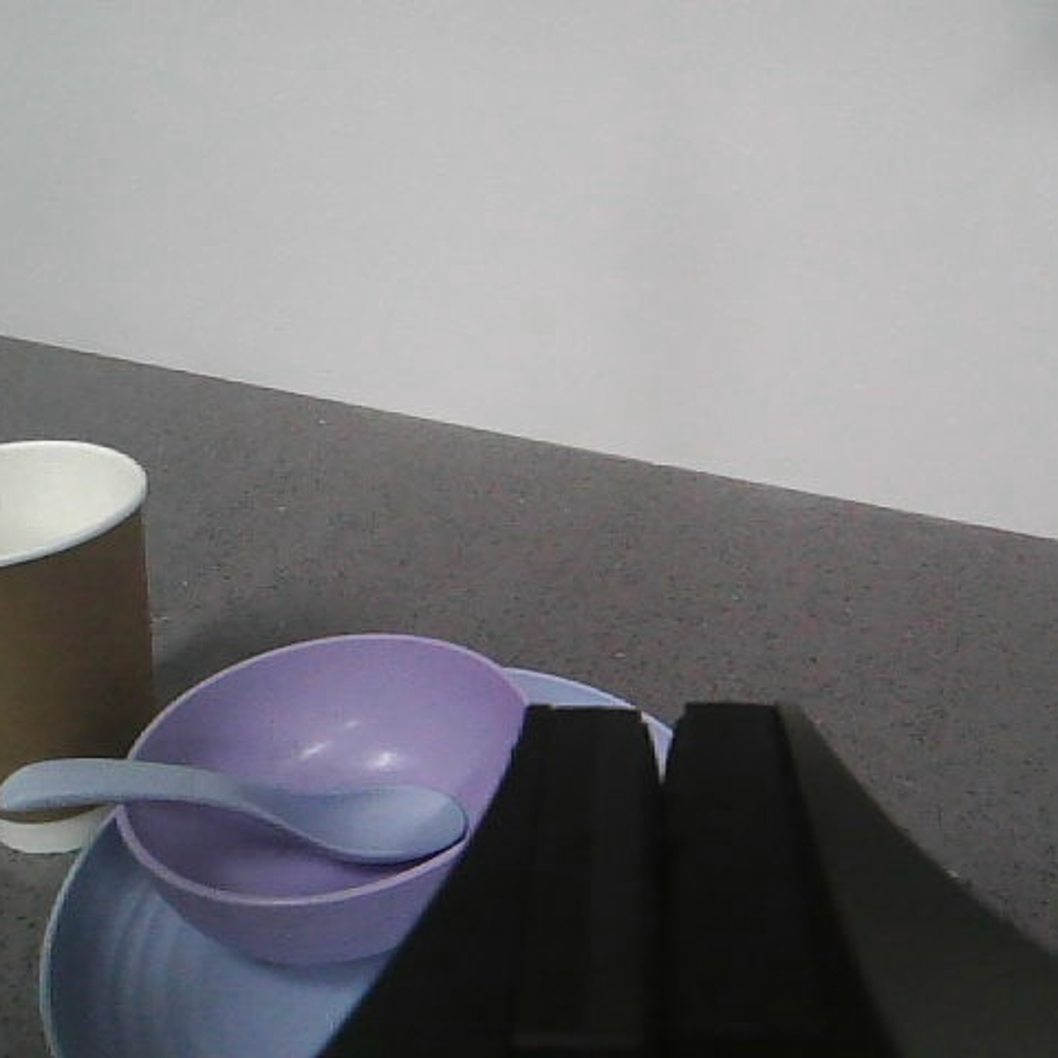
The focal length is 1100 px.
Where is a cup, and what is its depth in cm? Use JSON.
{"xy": [51, 556], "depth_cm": 34.6}
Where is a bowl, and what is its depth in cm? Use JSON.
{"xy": [340, 710], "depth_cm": 42.3}
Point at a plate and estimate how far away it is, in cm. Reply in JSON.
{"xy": [135, 981], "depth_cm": 34.2}
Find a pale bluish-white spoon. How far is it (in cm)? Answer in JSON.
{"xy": [364, 825], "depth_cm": 39.5}
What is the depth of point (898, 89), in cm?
58.9
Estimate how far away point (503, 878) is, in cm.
8.5
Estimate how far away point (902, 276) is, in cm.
62.6
